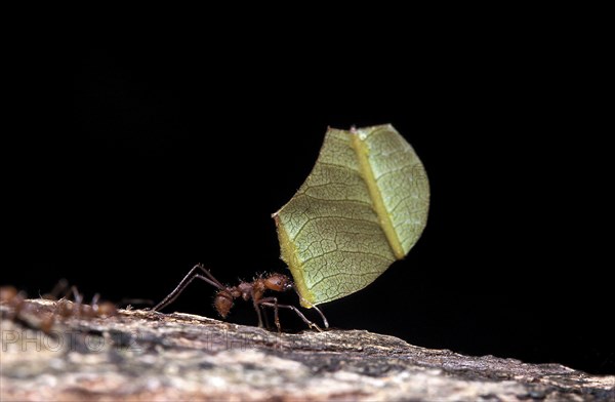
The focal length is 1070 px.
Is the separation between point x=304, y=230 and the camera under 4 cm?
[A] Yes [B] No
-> B
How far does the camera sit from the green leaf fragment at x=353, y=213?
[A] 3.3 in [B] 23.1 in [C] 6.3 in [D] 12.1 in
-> A
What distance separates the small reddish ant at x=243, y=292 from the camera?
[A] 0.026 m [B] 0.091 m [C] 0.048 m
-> B
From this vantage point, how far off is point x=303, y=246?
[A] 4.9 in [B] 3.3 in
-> B
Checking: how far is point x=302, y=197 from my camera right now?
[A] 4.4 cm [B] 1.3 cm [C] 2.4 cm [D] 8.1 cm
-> D
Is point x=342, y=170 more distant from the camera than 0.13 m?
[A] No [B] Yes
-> A
